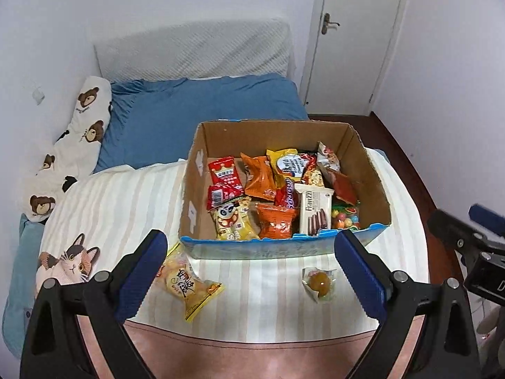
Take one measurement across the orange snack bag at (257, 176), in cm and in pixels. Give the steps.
Actual span ≈ 4.9 cm
Edges: (247, 177), (272, 175)
Apparent span = √((272 − 247)² + (177 − 175)²) = 25 px
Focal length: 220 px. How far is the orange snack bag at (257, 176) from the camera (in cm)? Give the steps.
Depth = focal length × actual span ÷ apparent span = 220 × 4.9 ÷ 25 = 43.1 cm
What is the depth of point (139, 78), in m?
1.25
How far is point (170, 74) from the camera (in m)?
1.27
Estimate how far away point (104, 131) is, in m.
0.92
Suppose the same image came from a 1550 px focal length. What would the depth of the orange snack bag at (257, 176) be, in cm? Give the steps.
Depth = focal length × actual span ÷ apparent span = 1550 × 4.9 ÷ 25 = 303.8 cm
